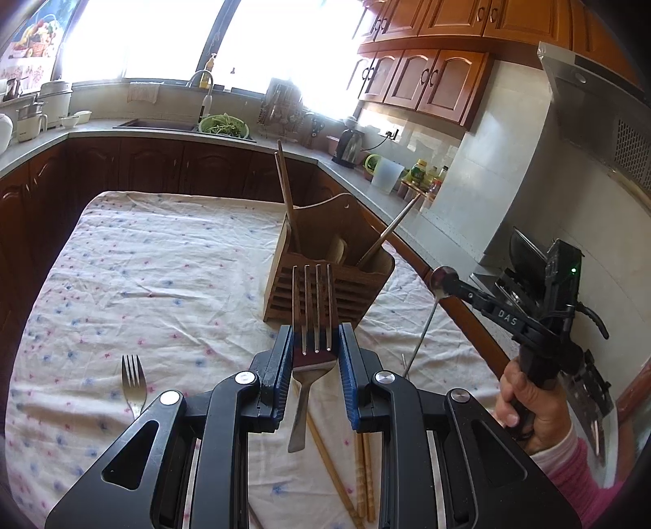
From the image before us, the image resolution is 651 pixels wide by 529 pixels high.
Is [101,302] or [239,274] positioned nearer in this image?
[101,302]

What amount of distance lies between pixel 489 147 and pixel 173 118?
1.781 metres

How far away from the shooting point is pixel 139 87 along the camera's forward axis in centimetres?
101.4

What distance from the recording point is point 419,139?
132.6 cm

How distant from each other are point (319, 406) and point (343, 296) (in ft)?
0.478

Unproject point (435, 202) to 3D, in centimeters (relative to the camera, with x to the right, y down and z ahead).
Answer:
(54.7, -28.8, 100.6)

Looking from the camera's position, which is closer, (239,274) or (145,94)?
(239,274)

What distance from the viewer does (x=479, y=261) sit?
31.62 inches

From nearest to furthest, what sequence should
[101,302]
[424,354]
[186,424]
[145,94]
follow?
[186,424], [101,302], [424,354], [145,94]

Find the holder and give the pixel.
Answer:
(326, 277)

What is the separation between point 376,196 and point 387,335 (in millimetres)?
740

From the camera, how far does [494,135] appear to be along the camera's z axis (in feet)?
2.304

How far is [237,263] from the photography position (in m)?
0.426

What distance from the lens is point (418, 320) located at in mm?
467

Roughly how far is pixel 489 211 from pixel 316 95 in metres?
1.612

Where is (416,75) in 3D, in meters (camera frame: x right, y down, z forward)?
(0.554, -1.030, 0.973)

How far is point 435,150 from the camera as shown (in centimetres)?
121.4

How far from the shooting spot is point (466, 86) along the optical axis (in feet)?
2.368
